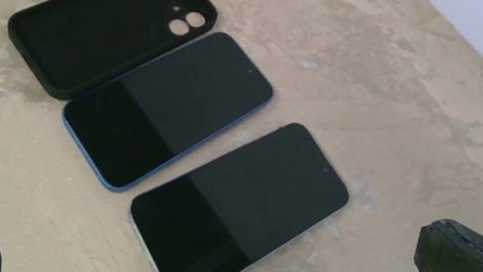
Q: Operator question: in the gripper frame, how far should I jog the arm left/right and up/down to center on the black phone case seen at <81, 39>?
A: The in-plane displacement from the gripper axis to the black phone case seen at <81, 39> amounts to 9.3 centimeters to the left and 4.6 centimeters down.
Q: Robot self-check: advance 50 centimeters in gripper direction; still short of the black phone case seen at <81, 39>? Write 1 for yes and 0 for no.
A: 0
